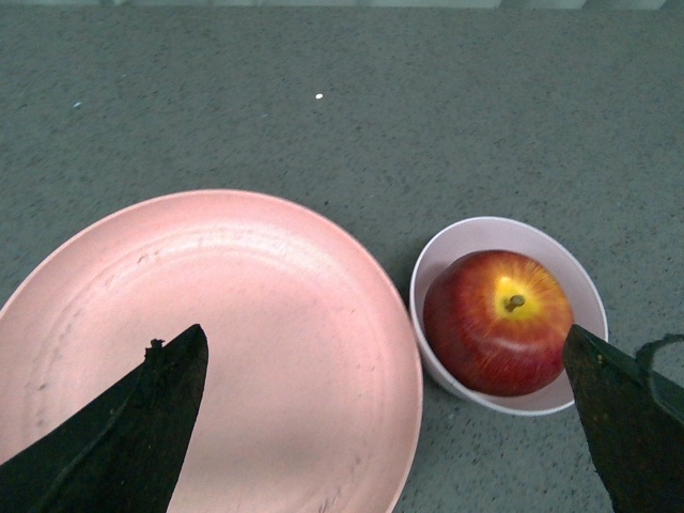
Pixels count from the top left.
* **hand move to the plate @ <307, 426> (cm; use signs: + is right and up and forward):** [-2.9, -12.9, 8.0]
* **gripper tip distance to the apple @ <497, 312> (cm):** 13.3
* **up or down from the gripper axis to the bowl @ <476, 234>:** down
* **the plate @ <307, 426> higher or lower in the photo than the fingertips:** lower
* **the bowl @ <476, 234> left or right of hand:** right
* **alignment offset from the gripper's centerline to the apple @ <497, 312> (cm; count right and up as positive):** [6.9, -6.2]
